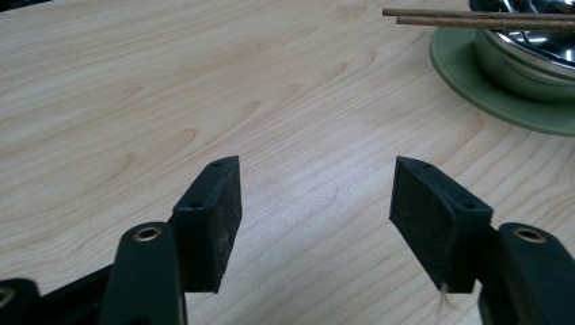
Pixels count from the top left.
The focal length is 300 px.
Can you estimate how far point (x=214, y=169) is from the plate at (x=501, y=102)?
22.6 cm
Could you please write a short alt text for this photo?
A black robotic gripper is open above a wooden table, with a green dish and chopsticks in the corner.
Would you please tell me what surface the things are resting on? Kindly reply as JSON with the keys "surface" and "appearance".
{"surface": "tabletop", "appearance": "light wood grain"}
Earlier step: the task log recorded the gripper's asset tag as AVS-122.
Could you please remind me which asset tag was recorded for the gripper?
Asset tag AVS-122
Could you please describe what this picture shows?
Two black gripper fingers reach over a light wood-grain surface, while a pair of brown chopsticks lies across a shiny metal-lined bowl on a green plate at the upper right.
